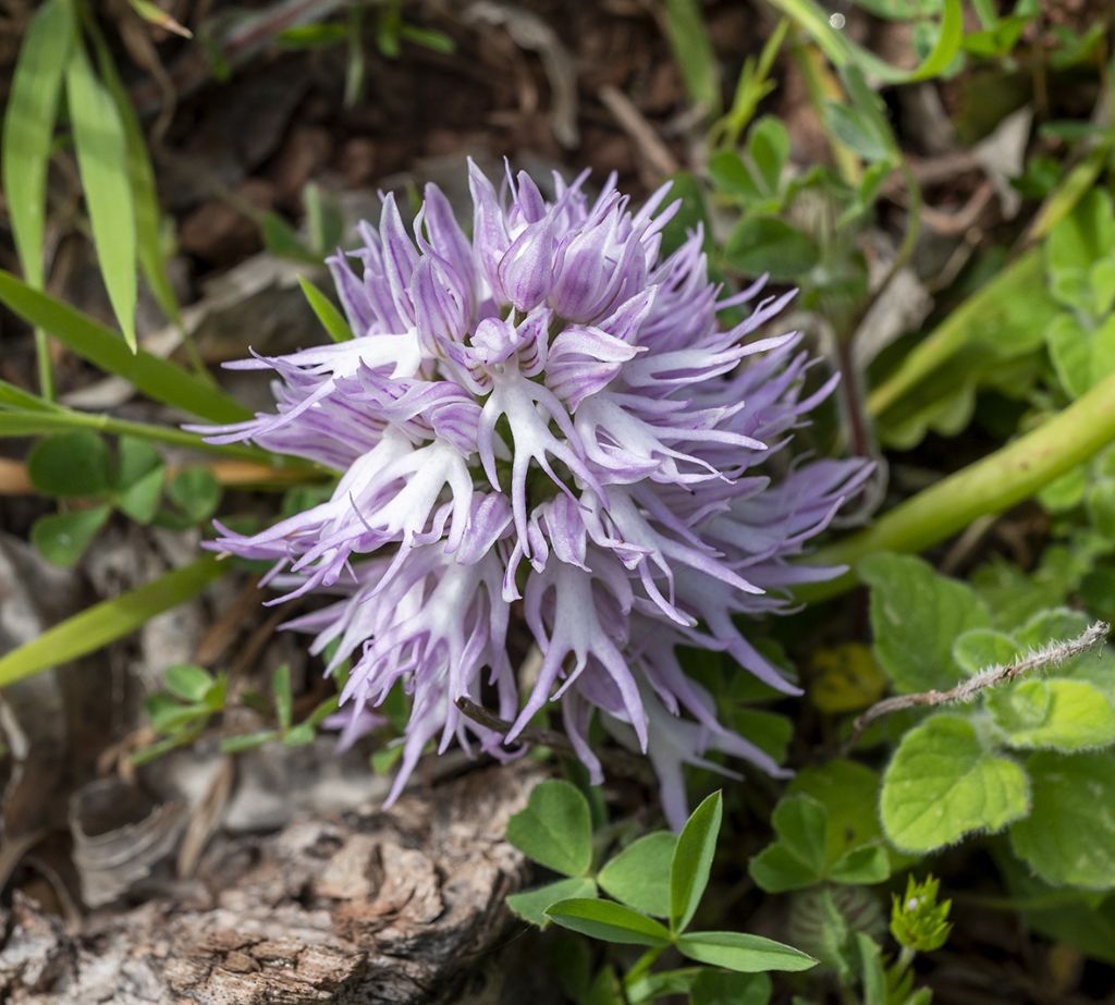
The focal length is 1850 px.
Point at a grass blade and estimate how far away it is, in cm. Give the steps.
Position in the image: (106, 186)
Edge pixels: (80, 46), (133, 352)
Size in pixels = sqrt((133 - 80)^2 + (352 - 46)^2) = 311 px
Actual size: about 3.1 cm
Depth = focal length * actual size / size in pixels = 1850 * 3.1 / 311 = 18.4 cm
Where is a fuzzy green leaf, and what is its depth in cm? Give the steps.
Position in the image: (947, 786)
Edge pixels: (880, 803), (1022, 771)
Size in pixels = sqrt((1022 - 880)^2 + (803 - 771)^2) = 146 px
Actual size: about 1.2 cm
Depth = focal length * actual size / size in pixels = 1850 * 1.2 / 146 = 15.2 cm
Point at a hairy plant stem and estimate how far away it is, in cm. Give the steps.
Position in the image: (981, 679)
Edge pixels: (841, 750), (1109, 630)
Size in pixels = sqrt((1109 - 841)^2 + (750 - 630)^2) = 294 px
Actual size: about 2.3 cm
Depth = focal length * actual size / size in pixels = 1850 * 2.3 / 294 = 14.5 cm
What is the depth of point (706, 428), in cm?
14.2
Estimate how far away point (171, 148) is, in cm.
21.1
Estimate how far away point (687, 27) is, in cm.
21.7
